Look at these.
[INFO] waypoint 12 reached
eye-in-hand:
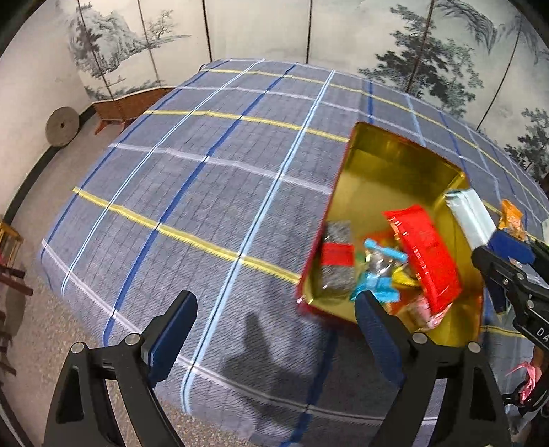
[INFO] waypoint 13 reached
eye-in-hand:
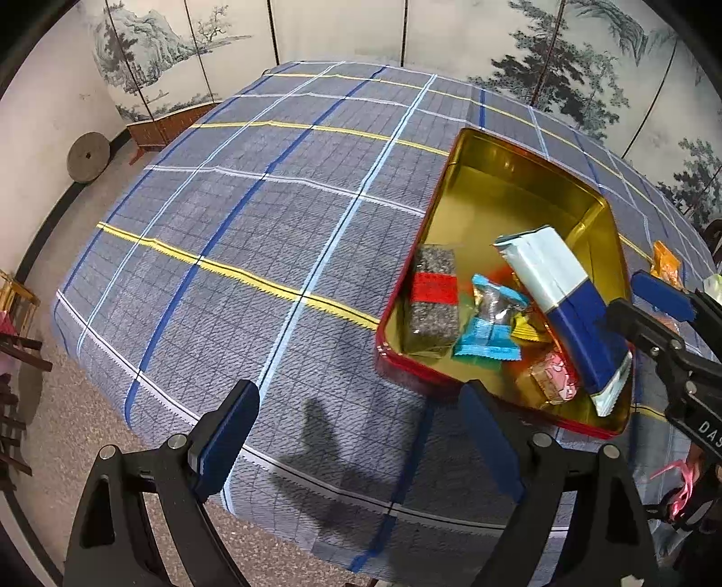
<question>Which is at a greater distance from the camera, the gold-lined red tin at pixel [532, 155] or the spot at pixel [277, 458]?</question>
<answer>The gold-lined red tin at pixel [532, 155]</answer>
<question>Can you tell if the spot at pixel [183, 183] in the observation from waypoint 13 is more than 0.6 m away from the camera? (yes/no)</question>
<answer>No</answer>
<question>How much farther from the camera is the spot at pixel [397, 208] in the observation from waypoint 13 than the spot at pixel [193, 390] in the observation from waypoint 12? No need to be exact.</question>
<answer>0.09 m</answer>
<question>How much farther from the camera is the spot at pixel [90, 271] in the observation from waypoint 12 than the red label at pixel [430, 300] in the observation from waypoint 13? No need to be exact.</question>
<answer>0.04 m</answer>
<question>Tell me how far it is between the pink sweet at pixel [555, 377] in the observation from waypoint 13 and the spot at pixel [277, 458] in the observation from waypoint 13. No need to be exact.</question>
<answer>Around 0.18 m</answer>
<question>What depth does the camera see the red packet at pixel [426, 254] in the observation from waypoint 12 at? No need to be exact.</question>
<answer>Around 0.16 m</answer>
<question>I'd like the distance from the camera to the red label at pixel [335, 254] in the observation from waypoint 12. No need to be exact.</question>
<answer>Around 0.16 m</answer>
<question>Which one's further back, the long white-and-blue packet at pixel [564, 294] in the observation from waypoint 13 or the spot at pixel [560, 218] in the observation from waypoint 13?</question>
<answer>The spot at pixel [560, 218] in the observation from waypoint 13</answer>
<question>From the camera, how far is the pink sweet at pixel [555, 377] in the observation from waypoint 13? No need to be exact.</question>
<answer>Around 0.14 m</answer>
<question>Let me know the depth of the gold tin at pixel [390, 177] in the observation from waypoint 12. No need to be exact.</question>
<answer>Around 0.26 m</answer>
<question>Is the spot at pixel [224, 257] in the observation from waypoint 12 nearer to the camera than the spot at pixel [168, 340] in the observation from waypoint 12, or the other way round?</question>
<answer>The spot at pixel [168, 340] in the observation from waypoint 12</answer>
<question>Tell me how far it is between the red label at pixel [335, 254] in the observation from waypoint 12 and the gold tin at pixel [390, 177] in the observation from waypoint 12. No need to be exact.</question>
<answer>Around 0.17 m</answer>
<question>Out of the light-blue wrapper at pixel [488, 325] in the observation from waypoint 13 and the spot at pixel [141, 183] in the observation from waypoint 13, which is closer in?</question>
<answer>The light-blue wrapper at pixel [488, 325] in the observation from waypoint 13</answer>
